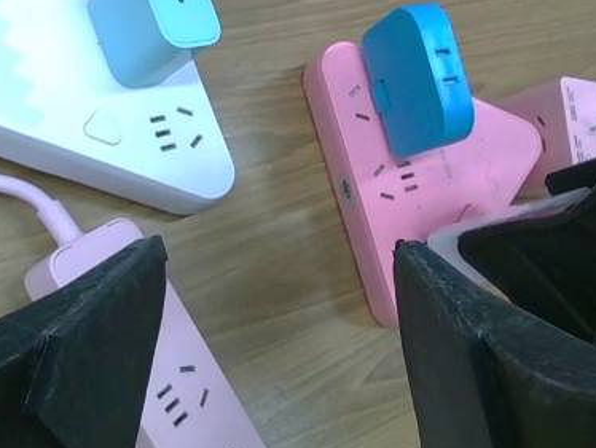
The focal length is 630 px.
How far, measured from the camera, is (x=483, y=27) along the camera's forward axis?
0.406m

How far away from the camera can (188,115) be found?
267 mm

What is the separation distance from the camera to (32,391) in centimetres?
8.0

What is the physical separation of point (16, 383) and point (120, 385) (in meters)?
0.040

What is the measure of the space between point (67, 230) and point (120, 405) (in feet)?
0.482

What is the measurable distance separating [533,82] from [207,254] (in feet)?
0.865

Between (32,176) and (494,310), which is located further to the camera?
(32,176)

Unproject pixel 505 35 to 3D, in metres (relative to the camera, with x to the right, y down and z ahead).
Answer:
(0.142, -0.128, 0.416)

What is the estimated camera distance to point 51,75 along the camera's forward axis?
0.232 meters

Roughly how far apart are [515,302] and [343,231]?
111 mm

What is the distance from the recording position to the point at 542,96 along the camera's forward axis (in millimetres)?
351

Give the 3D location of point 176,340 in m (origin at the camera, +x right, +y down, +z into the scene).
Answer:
(-0.049, 0.046, 0.255)

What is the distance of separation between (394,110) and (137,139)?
0.395ft

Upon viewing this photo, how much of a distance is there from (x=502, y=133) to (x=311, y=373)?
0.162 meters

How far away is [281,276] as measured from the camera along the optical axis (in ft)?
1.028

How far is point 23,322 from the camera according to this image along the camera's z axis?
0.096 meters

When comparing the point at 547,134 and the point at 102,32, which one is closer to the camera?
the point at 102,32

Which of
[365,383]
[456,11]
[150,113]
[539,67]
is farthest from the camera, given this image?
[539,67]

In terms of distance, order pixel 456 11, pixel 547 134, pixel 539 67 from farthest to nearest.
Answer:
1. pixel 539 67
2. pixel 456 11
3. pixel 547 134

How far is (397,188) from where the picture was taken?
0.311 metres

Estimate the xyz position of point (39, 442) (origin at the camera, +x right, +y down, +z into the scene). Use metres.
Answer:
(-0.033, 0.028, 0.082)

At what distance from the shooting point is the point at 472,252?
0.255 m

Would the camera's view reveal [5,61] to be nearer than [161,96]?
Yes
